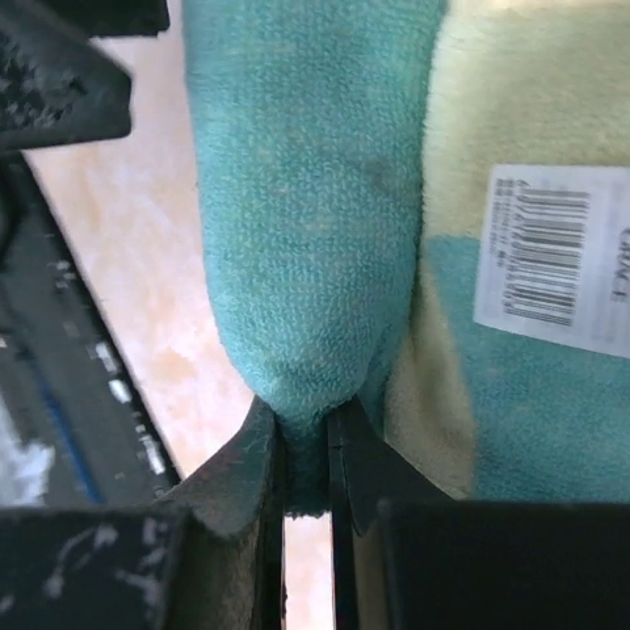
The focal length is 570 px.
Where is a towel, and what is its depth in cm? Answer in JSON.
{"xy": [307, 68], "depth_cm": 10.9}
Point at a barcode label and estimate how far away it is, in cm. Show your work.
Position in the image: (547, 210)
Edge pixels: (528, 318), (543, 189)
Apparent span = sqrt((543 - 528)**2 + (318 - 189)**2) = 130 px
True span ~ 2.3 cm
Distance = focal length * true span / apparent span = 570 * 2.3 / 130 = 10.1 cm
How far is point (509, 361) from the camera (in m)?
0.110
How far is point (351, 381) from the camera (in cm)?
11.8
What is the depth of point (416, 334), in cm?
12.7
